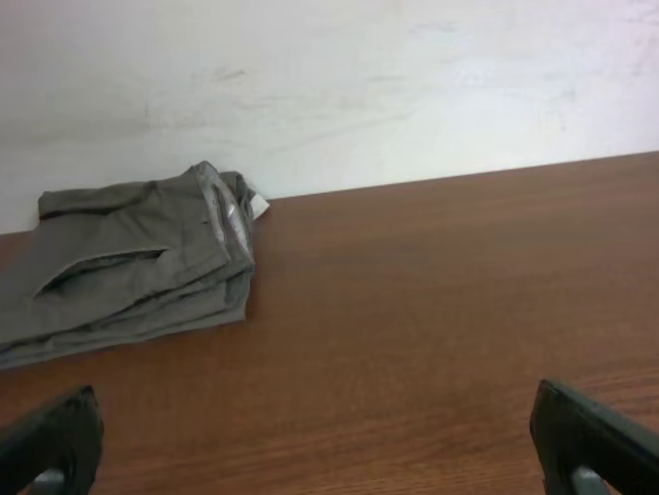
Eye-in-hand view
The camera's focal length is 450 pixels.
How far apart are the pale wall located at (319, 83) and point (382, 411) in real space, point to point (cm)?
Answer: 40.6 cm.
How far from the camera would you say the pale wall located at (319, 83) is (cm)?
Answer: 55.4 cm.
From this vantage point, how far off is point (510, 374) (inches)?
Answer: 12.7 in.
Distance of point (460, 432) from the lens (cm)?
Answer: 28.5 cm.
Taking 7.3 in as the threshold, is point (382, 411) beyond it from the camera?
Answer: Yes.
